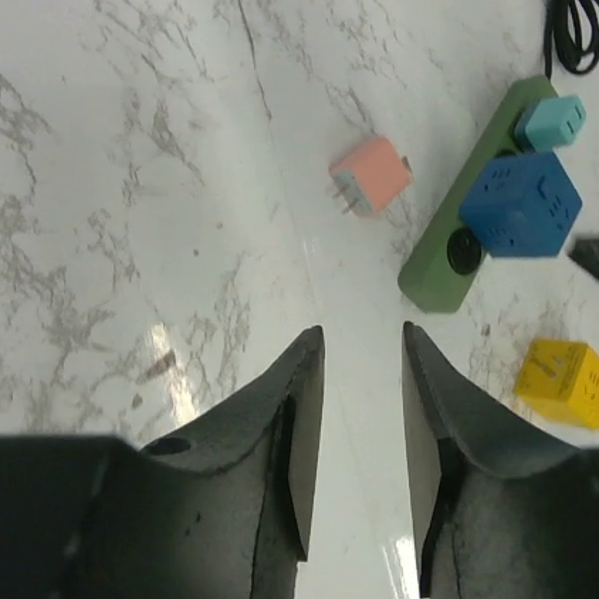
- Judging from the image, how far is the green socket strip at pixel (439, 271) from the pink plug at pixel (374, 175)? Roughly is fine.
- 9cm.
- 7cm wide hole, the blue block at pixel (521, 207) pass or not
- No.
- Measure the width of the pink plug at pixel (374, 175) from the image. Roughly is fine.
- 5cm.
